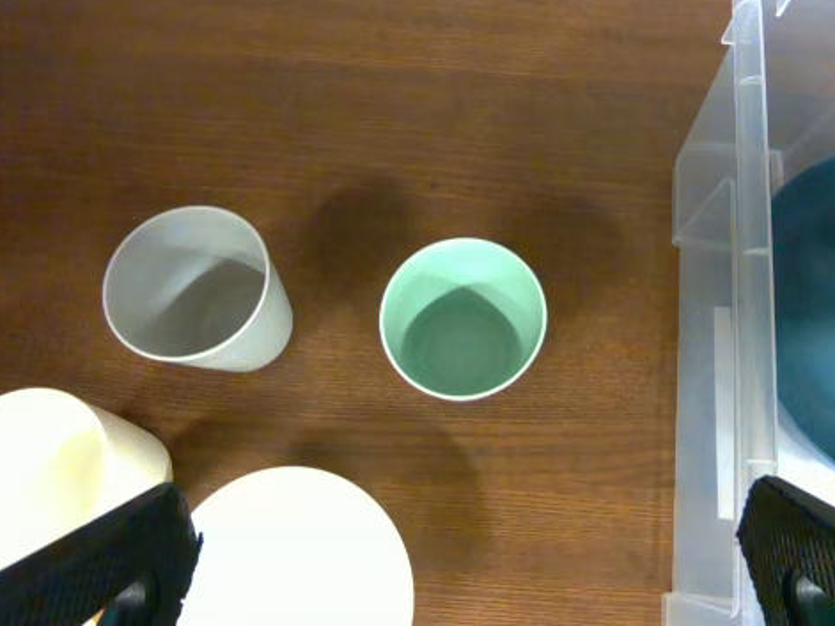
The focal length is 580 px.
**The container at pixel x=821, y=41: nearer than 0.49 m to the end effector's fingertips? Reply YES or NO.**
YES

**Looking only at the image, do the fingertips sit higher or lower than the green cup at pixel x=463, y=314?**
lower

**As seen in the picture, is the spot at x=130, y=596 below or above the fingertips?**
below

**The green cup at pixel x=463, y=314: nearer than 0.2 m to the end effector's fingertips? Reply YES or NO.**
NO

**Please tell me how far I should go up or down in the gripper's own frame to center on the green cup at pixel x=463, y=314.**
down 0.083 m

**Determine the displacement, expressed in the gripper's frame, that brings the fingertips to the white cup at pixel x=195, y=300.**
left 0.162 m; down 0.071 m; forward 0.231 m

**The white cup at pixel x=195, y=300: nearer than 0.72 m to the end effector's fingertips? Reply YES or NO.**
YES

